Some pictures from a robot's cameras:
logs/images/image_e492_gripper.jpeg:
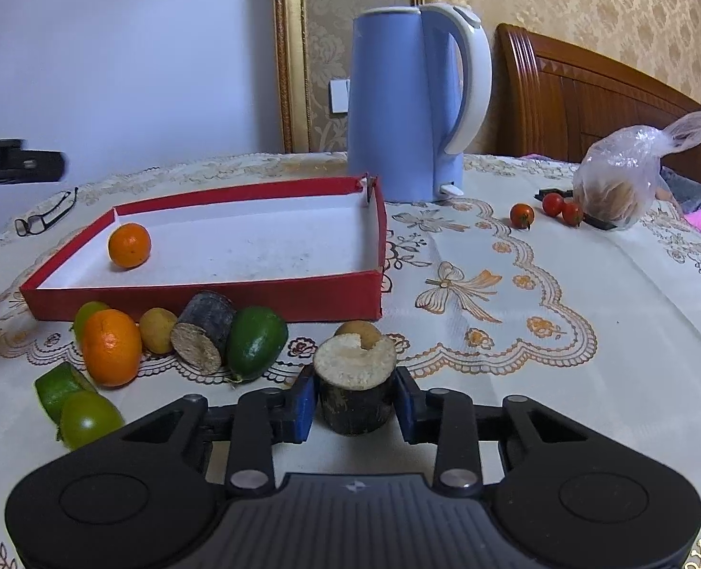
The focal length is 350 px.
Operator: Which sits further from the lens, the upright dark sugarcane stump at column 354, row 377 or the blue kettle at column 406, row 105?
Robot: blue kettle
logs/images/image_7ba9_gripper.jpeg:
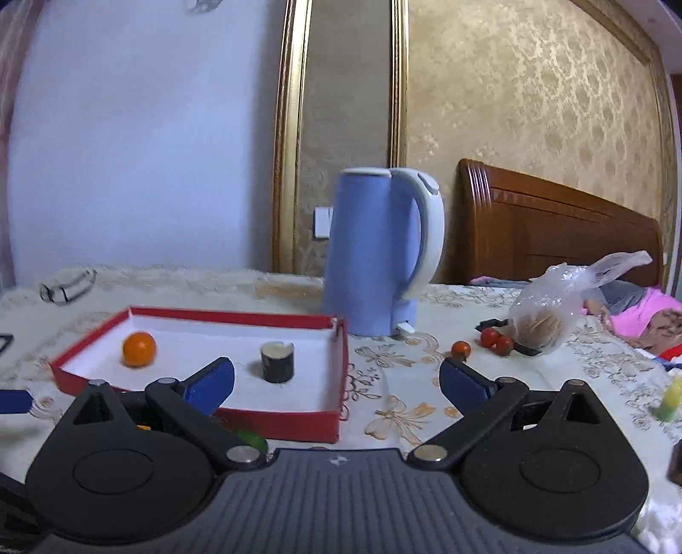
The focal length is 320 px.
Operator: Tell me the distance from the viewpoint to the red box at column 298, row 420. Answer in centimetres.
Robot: 22.6
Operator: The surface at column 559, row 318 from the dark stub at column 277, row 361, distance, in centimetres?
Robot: 36.2
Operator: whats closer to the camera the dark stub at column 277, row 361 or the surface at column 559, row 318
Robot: dark stub at column 277, row 361
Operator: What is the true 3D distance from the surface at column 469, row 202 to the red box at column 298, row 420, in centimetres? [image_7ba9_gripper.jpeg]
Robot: 98.4
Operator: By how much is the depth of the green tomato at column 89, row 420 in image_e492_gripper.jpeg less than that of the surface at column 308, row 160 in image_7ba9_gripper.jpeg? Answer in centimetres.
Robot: 78.5
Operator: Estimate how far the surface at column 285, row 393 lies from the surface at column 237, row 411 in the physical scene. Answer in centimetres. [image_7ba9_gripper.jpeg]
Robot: 8.4
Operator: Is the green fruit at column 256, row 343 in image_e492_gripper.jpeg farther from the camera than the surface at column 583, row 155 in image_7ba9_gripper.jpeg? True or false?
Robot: false
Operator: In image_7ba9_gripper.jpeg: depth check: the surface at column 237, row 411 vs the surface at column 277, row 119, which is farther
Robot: surface at column 277, row 119
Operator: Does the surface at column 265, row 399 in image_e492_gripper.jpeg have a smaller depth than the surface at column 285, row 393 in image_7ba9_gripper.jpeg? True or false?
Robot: true
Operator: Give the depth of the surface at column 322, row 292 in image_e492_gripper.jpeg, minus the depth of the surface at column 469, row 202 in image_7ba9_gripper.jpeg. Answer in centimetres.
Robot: -79.6
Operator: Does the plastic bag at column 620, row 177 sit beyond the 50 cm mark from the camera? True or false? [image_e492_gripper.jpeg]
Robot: false
